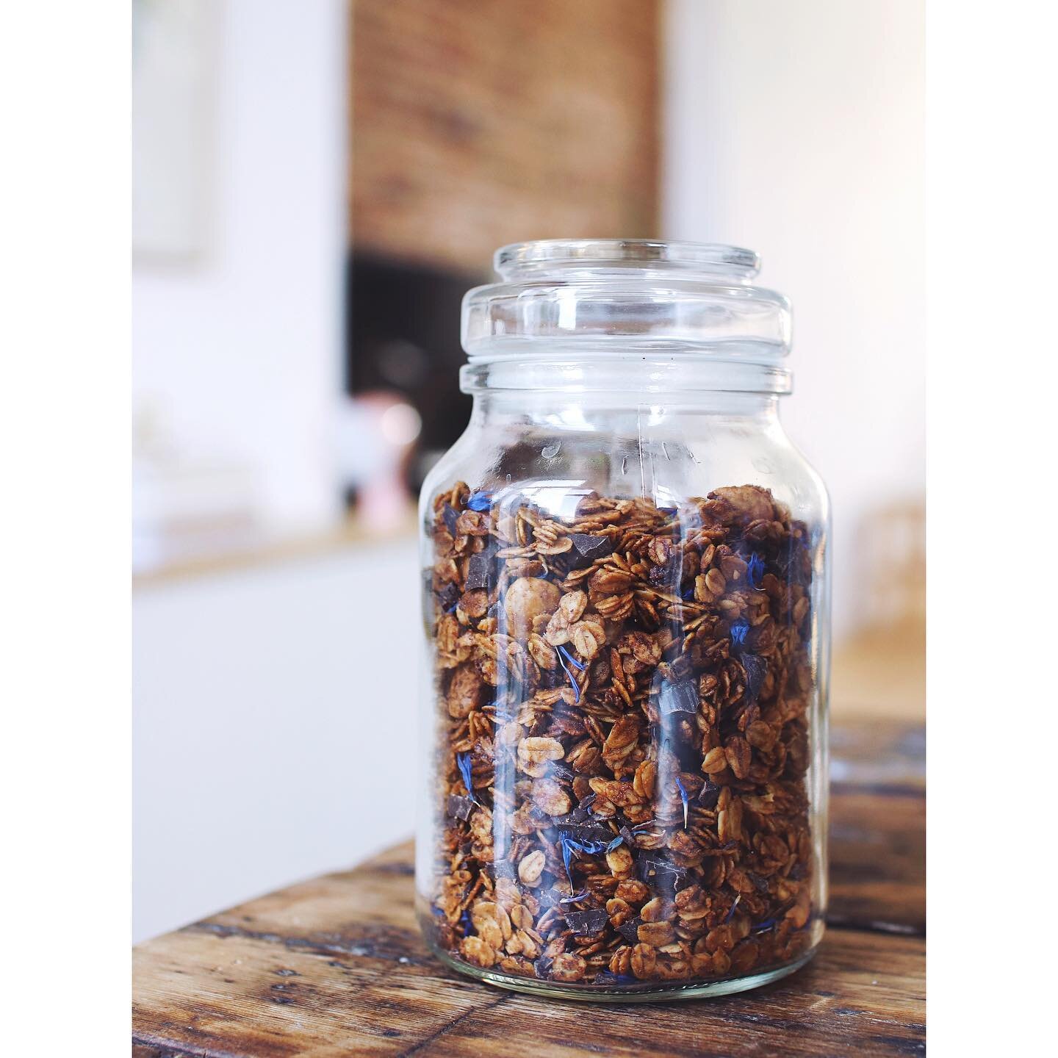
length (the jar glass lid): 3 in.
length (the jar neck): 3 in.
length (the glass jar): 8 in.
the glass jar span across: 4 in.
